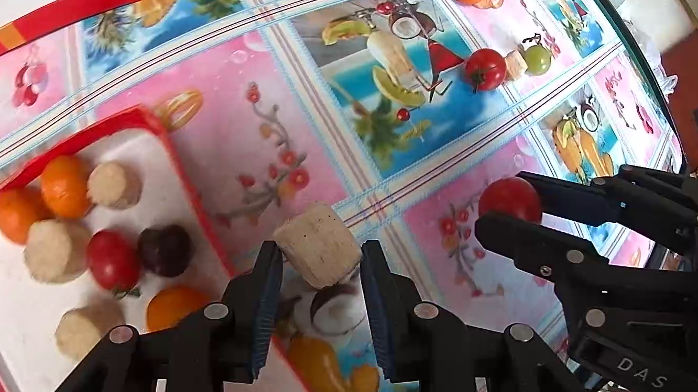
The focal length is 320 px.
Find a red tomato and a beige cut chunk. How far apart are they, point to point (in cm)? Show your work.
Red tomato: at (514, 197), depth ≈ 12.3 cm
Beige cut chunk: at (316, 242), depth ≈ 10.9 cm
Gap in the image plane ≈ 8.8 cm
Depth gap = 12.3 − 10.9 = 1.4 cm
Straight-line distance = √(gap in the image plane² + depth gap²) = √(8.8² + 1.4²) = 8.9 cm
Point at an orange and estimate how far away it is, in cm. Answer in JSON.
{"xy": [66, 174], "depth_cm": 13.0}
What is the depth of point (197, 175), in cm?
17.5
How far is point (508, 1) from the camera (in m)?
0.253
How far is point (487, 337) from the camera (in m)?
0.068
